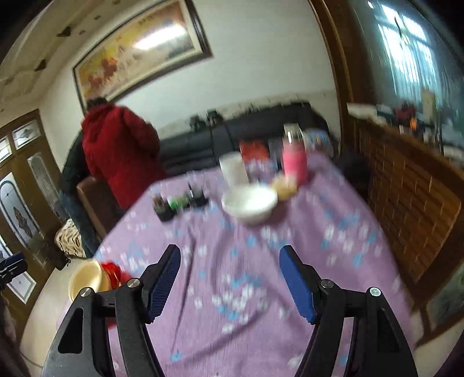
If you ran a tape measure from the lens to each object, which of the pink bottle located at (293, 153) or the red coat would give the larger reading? the red coat
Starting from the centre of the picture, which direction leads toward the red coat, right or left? left
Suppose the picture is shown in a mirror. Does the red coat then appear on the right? yes
